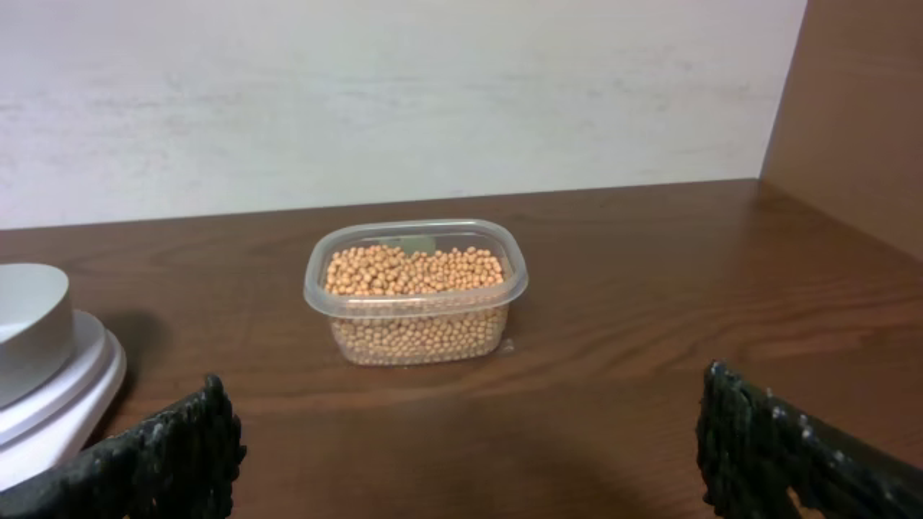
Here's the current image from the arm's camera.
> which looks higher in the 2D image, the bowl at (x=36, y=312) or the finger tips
the bowl at (x=36, y=312)
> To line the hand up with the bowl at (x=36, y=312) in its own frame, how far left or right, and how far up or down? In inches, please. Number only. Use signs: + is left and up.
[9.9, -2.9]
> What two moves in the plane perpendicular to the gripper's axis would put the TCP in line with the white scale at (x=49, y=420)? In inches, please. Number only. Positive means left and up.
[9.7, -5.3]
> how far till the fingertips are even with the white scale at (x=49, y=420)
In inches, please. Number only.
5.5
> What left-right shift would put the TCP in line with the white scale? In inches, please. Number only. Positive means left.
9.7
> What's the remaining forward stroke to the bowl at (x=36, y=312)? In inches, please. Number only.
6.4
